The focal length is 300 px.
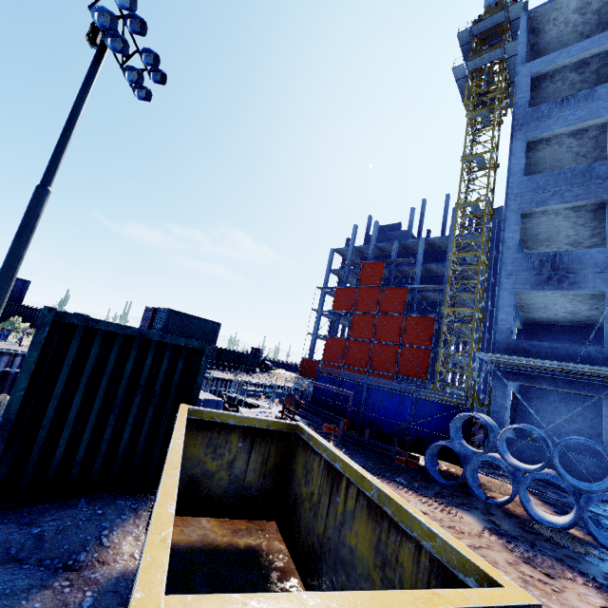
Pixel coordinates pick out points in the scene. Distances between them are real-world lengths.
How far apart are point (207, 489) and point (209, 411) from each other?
109 centimetres

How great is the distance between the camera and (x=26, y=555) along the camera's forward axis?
328 centimetres

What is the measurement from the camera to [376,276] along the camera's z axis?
44.4 meters

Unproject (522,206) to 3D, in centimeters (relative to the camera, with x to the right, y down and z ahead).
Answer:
(1033, -461, 1441)

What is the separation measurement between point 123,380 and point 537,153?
70.7 feet

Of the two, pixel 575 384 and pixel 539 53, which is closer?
pixel 575 384

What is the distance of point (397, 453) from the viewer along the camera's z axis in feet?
33.7

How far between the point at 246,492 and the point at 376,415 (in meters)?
9.15

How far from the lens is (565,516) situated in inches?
317

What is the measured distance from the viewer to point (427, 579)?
1.97 meters

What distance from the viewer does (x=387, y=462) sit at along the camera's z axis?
34.1 ft

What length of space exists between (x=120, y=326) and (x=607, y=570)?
32.9 feet

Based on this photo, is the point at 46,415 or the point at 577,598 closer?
the point at 46,415

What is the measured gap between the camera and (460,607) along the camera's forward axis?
1.33 metres

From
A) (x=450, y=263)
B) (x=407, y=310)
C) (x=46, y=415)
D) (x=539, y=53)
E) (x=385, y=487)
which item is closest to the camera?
(x=385, y=487)

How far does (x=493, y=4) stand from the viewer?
32469mm

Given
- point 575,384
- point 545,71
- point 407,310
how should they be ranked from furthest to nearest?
point 407,310, point 545,71, point 575,384

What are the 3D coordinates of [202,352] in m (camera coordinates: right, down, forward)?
(-1.82, 0.88, 5.46)

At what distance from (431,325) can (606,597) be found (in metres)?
34.1

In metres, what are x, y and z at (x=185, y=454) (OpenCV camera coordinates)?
(-1.66, 2.11, 4.27)

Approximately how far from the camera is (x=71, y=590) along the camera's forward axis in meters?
2.97

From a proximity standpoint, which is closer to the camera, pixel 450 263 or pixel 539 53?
pixel 539 53

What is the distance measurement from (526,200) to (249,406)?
56.7 feet
